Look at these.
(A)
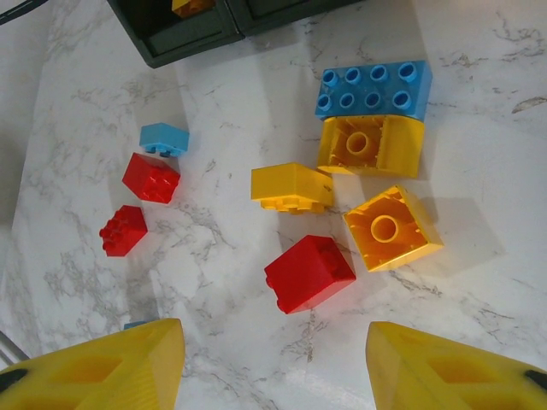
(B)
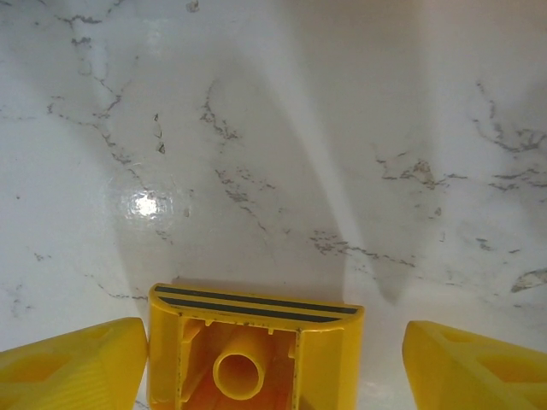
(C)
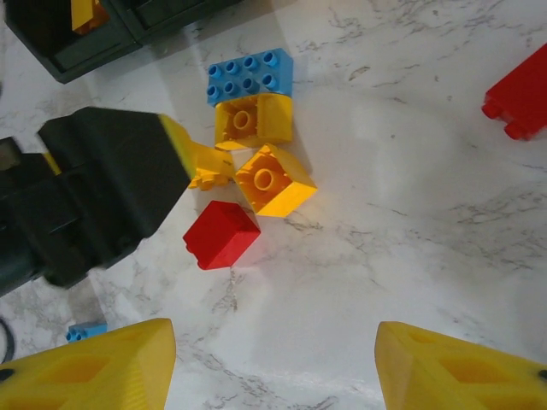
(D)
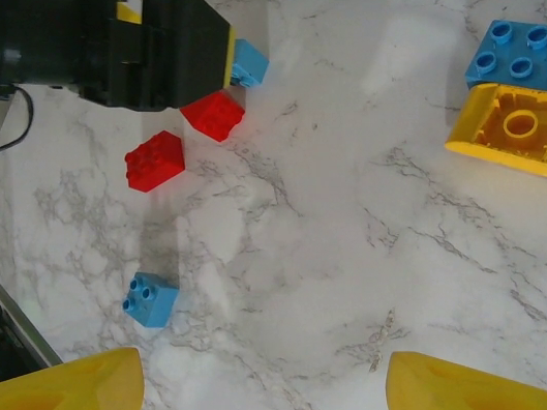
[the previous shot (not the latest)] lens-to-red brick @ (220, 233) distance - 22.8 cm
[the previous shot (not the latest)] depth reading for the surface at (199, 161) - 23.0 cm
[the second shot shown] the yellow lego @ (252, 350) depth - 8.5 cm
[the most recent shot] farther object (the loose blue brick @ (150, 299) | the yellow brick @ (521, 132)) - the loose blue brick
